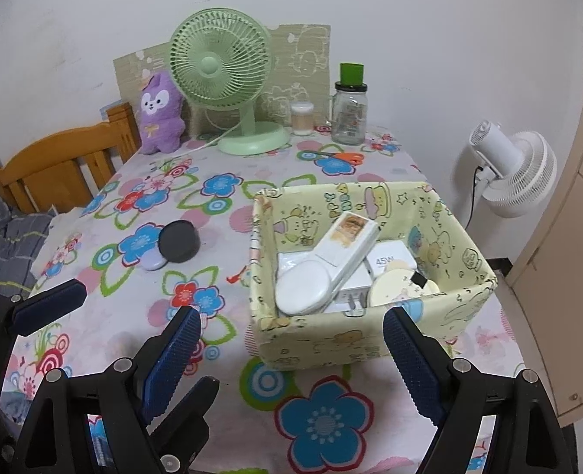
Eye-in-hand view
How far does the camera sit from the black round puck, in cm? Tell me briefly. The black round puck has a depth from the camera of 33.7 cm.
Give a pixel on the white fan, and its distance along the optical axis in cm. (510,171), 53.1 cm
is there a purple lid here Nope
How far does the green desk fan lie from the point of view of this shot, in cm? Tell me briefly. The distance from the camera to the green desk fan is 39.6 cm.
